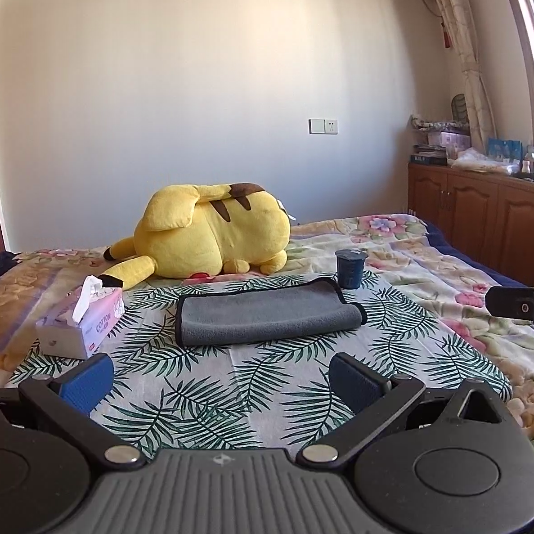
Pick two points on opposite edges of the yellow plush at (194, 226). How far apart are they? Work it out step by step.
Real span: about 21.6 cm
Opposite edges: (190, 184), (200, 272)
Apparent span = sqrt((200 - 190)^2 + (272 - 184)^2) = 89 px
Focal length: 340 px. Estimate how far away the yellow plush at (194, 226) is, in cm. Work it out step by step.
Depth = focal length * real span / apparent span = 340 * 21.6 / 89 = 82.5 cm
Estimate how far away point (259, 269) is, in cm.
85.0
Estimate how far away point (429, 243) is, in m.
0.964
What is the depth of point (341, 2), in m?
1.408
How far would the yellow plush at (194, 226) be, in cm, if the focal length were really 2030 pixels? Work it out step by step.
Depth = focal length * real span / apparent span = 2030 * 21.6 / 89 = 492.7 cm
